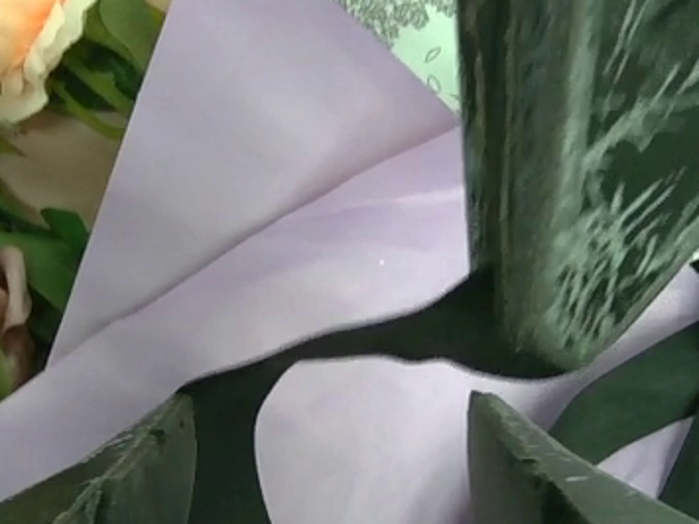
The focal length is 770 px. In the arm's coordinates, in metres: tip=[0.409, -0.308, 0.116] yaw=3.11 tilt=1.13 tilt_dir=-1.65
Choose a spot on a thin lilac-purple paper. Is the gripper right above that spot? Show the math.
Thin lilac-purple paper: at (359, 438)
Where the gripper would land: (310, 448)
Offset right in the image ≈ 0.014 m
Offset up in the image ≈ 0.003 m
Image right, in the arm's axes = (cos(yaw), sin(yaw)) = (cos(3.11), sin(3.11)) = (-1.000, 0.032)
Image up, in the arm's axes = (-sin(yaw), cos(yaw)) = (-0.032, -1.000)
Move = offset right · image right + offset up · image up = 0.014 · (-1.000, 0.032) + 0.003 · (-0.032, -1.000) = (-0.014, -0.003) m
New position = tip + move = (0.409, -0.308) + (-0.014, -0.003) = (0.395, -0.311) m
Length of the move = √((-0.014)² + (-0.003)²) = 0.014 m
Lined up (within 0.02 m)? 0.014 < 0.02, so yes
